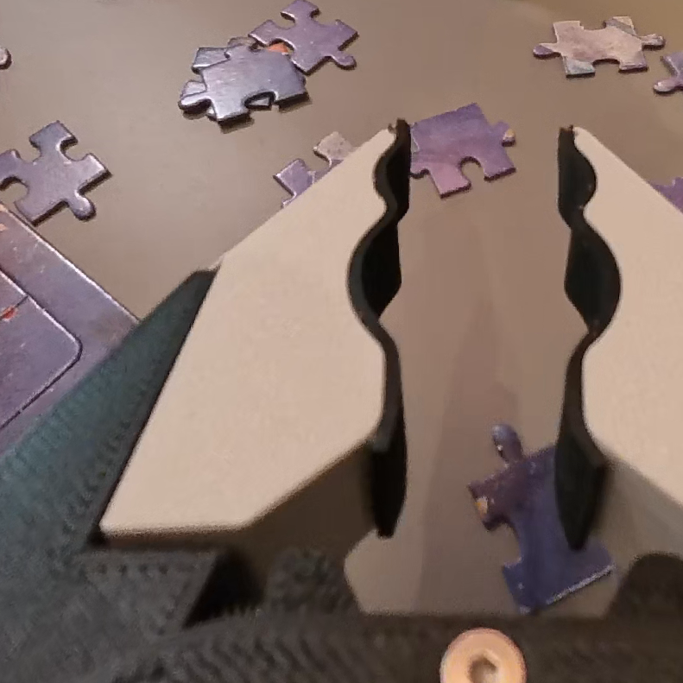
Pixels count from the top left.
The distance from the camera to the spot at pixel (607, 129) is 22 cm.
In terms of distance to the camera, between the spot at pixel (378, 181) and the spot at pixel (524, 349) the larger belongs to the spot at pixel (524, 349).
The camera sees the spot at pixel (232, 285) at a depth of 10 cm.
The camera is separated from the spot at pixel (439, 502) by 19 cm.
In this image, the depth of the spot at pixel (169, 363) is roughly 9 cm.
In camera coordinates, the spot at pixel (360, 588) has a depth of 18 cm.
